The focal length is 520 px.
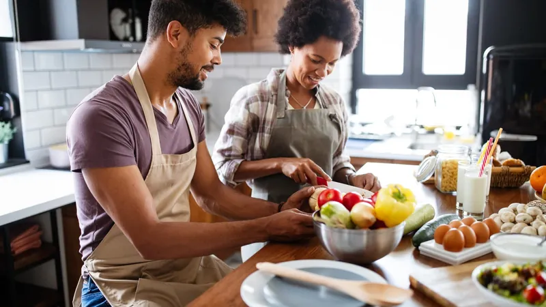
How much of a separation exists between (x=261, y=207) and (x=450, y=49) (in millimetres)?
2757

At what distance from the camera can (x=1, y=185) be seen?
2539 millimetres

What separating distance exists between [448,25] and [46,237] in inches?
125

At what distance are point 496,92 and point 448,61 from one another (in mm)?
948

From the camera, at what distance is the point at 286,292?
111 centimetres

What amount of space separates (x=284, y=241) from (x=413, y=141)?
97.8 inches

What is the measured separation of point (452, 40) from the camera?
3963 mm

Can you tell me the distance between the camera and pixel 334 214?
49.0 inches

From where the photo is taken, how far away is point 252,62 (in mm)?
4145

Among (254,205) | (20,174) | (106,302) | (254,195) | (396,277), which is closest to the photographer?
(396,277)

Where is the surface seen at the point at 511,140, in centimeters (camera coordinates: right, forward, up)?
(143, 310, 8)

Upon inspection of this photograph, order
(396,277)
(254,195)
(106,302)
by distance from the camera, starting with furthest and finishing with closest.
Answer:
(254,195), (106,302), (396,277)

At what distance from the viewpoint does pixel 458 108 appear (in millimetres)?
4070

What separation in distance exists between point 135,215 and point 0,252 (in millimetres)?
1119

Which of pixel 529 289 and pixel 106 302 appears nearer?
pixel 529 289

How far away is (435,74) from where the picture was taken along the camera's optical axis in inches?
160

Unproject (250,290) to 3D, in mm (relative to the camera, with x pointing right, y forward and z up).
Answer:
(-48, 1110, -295)

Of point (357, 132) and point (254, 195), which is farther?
point (357, 132)

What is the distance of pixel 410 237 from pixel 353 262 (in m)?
0.27

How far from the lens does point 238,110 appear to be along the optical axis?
2061 mm

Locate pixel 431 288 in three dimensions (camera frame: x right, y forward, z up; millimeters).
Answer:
(331, 1074, -282)

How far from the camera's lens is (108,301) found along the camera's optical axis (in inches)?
59.1
